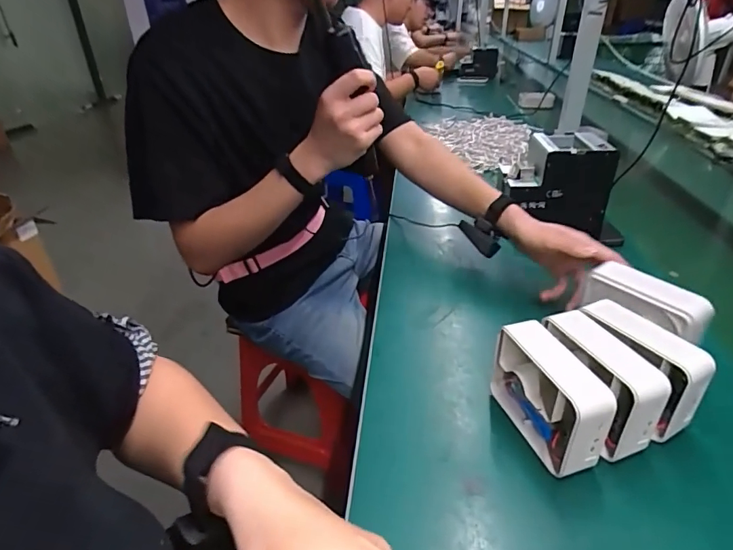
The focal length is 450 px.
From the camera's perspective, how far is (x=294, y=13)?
2.391 ft

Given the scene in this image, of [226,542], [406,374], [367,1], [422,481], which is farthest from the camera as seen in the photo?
[367,1]

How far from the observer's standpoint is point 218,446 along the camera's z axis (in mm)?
302

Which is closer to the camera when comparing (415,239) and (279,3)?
(279,3)

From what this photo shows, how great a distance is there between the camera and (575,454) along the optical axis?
405 millimetres

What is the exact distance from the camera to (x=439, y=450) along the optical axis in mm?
456

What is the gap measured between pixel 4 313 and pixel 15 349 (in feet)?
0.058

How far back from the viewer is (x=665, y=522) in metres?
0.384

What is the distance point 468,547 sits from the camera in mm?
375

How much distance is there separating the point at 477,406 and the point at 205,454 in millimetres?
307

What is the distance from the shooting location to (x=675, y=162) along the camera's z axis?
1453 millimetres

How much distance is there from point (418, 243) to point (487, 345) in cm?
33.5

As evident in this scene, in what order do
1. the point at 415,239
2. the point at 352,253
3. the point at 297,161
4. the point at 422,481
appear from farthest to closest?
the point at 352,253 → the point at 415,239 → the point at 297,161 → the point at 422,481

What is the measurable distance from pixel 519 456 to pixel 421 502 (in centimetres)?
11.0

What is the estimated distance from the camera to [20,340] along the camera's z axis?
0.214 meters

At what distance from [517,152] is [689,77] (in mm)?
1580

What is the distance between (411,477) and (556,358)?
177mm

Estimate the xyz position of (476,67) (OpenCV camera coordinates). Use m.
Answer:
(0.582, -1.099, 2.396)

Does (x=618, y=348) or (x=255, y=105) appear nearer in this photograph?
(x=618, y=348)

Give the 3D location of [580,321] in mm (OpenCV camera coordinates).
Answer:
(223, 49, 473)

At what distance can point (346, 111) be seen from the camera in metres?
0.588

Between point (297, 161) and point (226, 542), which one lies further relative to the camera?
point (297, 161)

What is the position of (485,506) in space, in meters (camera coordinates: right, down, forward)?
(0.106, 0.207, 0.404)
